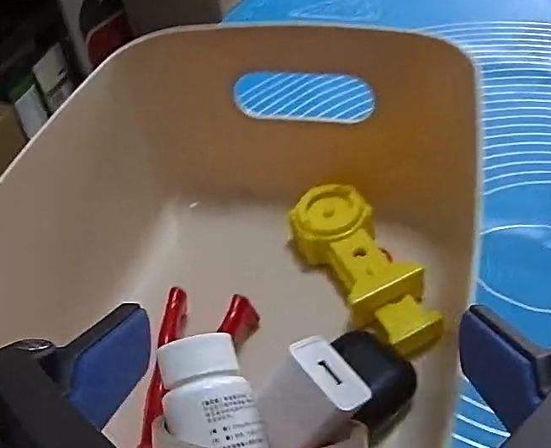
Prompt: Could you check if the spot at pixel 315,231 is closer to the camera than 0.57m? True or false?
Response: True

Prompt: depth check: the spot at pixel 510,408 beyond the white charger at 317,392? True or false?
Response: False

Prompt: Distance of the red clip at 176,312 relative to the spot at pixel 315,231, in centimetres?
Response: ~8.7cm

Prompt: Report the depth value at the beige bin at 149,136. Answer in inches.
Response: ~14.4in

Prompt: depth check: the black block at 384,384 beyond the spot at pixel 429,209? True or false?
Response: False

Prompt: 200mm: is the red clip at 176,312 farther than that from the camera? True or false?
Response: True

